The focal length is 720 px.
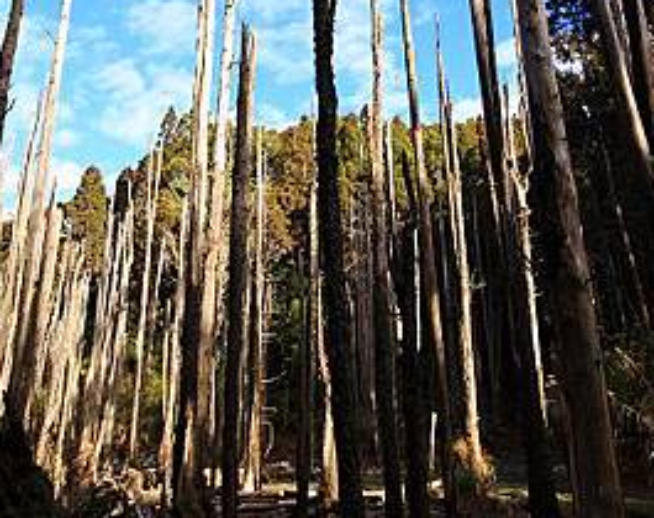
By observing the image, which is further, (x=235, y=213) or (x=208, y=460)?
(x=208, y=460)

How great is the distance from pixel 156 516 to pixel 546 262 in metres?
9.46

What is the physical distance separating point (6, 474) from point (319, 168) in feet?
10.3

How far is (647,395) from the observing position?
1165cm

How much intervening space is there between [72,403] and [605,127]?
1535 centimetres

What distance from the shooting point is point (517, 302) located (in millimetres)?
7243

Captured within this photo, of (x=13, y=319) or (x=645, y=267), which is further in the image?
(x=645, y=267)

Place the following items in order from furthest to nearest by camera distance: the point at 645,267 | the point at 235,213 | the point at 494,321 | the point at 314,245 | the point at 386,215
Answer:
the point at 494,321
the point at 645,267
the point at 314,245
the point at 386,215
the point at 235,213

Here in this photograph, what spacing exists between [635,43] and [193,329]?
5.27 meters

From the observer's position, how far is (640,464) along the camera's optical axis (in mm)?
11275

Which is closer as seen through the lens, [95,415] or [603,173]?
[95,415]

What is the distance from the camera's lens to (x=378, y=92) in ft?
31.4

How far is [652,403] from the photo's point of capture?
11297mm

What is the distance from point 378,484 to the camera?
16.1 meters

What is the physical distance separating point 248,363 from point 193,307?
9.75 metres

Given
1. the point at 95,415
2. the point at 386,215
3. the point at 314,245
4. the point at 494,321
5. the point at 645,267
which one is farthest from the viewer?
the point at 494,321

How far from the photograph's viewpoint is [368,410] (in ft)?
59.8

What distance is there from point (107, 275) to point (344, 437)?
1267cm

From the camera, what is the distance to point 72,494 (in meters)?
11.1

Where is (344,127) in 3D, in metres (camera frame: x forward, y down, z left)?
(25.88, -4.89, -0.63)

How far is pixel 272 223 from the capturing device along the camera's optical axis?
24072 millimetres

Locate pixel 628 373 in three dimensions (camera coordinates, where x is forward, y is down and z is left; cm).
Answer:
(1265, 190, -516)

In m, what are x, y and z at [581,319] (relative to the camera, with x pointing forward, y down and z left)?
(4.36, 0.34, -1.52)
